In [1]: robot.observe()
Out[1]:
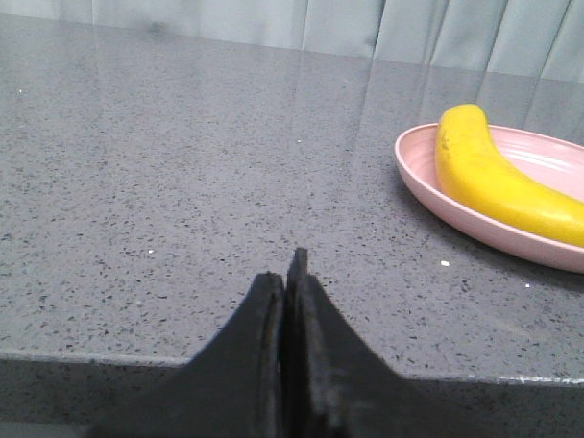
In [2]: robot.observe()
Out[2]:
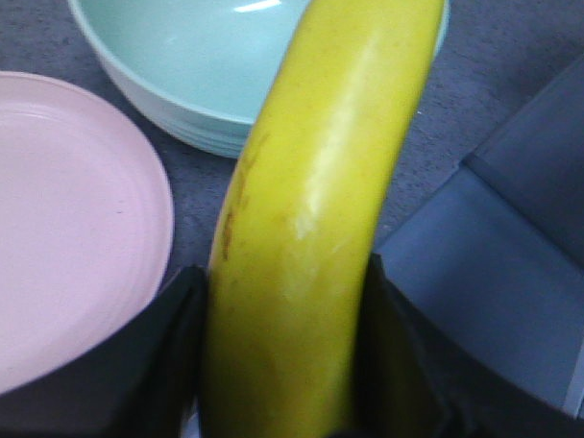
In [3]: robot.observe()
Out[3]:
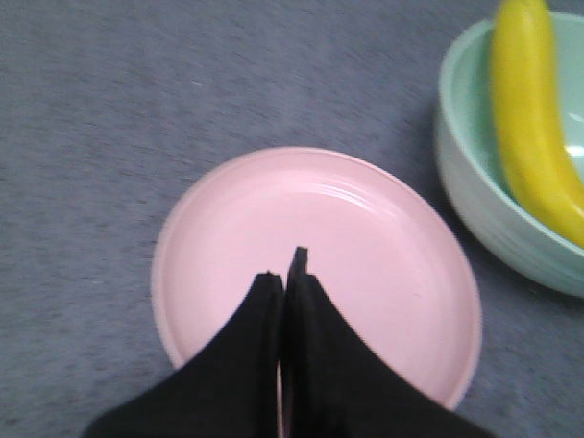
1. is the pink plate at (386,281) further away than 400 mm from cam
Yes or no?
no
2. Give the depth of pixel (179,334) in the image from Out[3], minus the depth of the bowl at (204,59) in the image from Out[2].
-45 mm
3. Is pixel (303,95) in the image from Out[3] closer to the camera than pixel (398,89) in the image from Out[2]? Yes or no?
no
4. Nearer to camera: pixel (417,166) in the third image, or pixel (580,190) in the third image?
pixel (580,190) in the third image
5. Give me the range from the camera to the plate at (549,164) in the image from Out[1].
389 mm
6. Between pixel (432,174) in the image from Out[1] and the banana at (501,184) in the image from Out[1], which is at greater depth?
pixel (432,174) in the image from Out[1]
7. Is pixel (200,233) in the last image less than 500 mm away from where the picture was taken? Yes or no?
yes
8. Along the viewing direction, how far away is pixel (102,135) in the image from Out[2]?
281 mm
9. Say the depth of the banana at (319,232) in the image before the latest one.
104 mm
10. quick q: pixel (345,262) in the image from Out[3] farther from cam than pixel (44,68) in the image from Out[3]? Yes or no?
no
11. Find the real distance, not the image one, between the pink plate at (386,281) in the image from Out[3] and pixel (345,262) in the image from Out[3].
30 mm
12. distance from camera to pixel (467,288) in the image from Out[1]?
247 mm
